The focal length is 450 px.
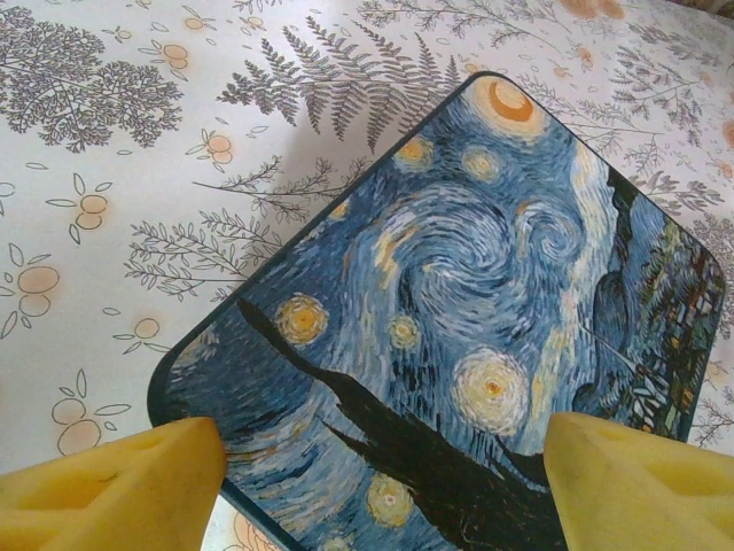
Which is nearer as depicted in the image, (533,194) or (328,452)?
(328,452)

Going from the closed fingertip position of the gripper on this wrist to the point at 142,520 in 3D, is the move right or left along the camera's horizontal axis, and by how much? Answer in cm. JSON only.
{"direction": "left", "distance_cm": 3.7}

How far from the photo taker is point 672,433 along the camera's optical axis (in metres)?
0.133

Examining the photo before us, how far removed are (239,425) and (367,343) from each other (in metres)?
0.037

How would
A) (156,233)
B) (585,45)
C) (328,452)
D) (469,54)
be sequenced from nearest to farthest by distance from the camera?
(328,452) → (156,233) → (469,54) → (585,45)

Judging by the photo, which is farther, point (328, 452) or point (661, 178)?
point (661, 178)

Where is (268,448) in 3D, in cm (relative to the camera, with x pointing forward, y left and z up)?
(10.1, 2.3, -3.9)

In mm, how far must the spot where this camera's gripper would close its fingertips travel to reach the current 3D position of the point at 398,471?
19

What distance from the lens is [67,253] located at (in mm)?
173

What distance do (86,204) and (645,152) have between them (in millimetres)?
350

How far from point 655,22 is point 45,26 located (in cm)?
47.6

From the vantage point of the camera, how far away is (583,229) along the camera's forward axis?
157 millimetres

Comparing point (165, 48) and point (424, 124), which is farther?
point (165, 48)

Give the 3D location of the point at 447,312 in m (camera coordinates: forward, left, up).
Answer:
(0.128, -0.022, -0.010)

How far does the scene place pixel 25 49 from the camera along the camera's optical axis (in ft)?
0.663

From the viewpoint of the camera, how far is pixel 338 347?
0.374 feet

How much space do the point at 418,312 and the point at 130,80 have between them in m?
0.187

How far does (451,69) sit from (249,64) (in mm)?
130

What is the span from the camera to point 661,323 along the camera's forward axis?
0.494ft

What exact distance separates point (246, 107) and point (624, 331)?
198mm

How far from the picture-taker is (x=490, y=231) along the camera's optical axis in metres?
0.143

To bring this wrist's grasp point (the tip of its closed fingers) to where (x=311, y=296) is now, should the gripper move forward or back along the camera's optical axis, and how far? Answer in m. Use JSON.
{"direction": "forward", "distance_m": 0.023}

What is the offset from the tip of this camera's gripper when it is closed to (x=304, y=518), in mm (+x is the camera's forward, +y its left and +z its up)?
(4, 16, -19)

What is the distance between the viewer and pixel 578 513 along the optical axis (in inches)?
3.11

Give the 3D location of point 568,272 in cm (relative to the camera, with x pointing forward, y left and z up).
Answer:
(14.7, -6.5, 0.1)

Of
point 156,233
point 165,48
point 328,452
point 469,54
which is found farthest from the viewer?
point 469,54

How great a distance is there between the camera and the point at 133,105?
0.208 metres
